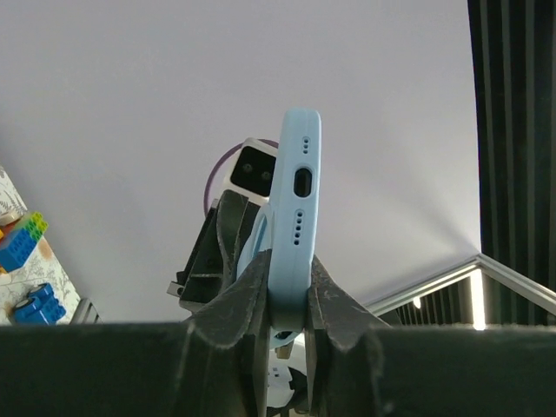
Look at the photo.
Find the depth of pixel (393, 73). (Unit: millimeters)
764 millimeters.

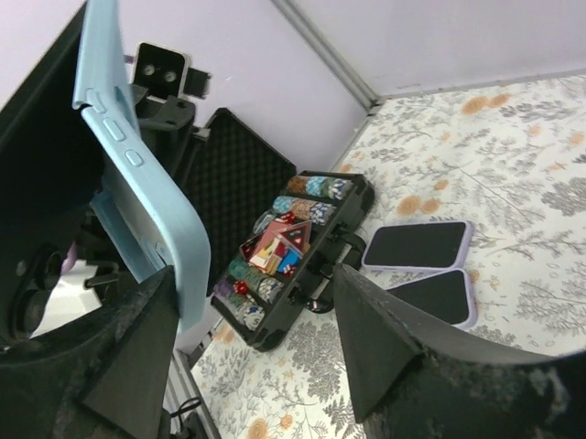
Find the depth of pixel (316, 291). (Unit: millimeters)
626 millimeters.

